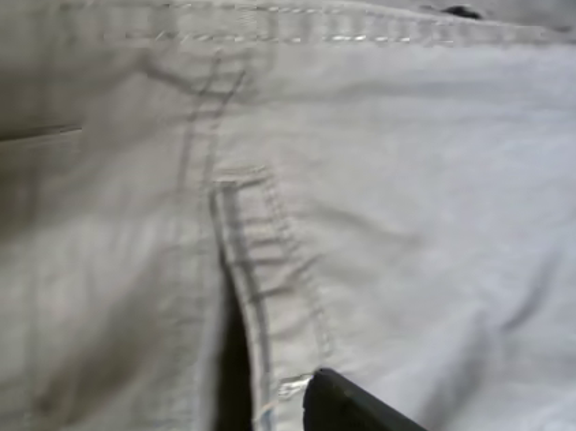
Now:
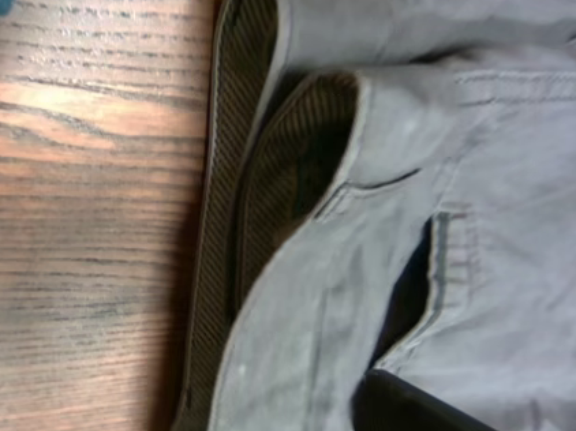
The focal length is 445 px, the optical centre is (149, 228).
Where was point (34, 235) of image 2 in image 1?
out of view
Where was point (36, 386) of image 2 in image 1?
out of view
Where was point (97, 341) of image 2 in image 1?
out of view
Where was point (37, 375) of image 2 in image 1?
out of view
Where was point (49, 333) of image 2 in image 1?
out of view
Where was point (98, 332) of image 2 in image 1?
out of view
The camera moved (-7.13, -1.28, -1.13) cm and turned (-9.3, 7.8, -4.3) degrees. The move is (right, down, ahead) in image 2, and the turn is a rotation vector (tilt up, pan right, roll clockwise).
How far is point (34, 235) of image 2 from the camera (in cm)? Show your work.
Match in image 1: out of view, so can't triangulate
Depth by eye ~ 14.5 cm
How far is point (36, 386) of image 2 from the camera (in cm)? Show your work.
Match in image 1: out of view, so can't triangulate
Depth by eye ~ 16.6 cm
